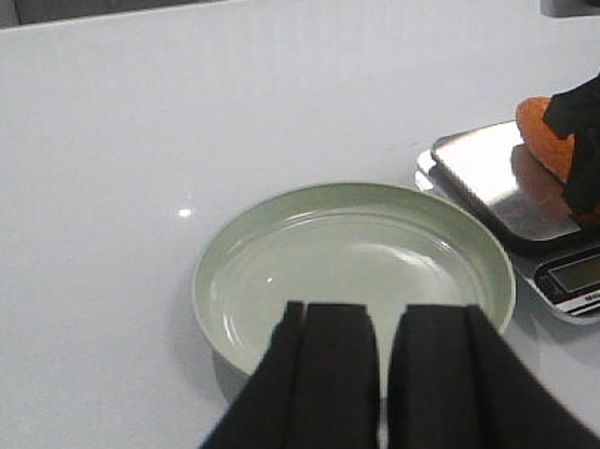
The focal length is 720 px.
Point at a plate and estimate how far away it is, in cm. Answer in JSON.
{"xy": [382, 247], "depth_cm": 50.3}
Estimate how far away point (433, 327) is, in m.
0.107
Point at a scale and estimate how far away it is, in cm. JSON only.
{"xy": [588, 273], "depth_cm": 46.1}
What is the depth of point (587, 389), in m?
0.416
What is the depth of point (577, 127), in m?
0.434
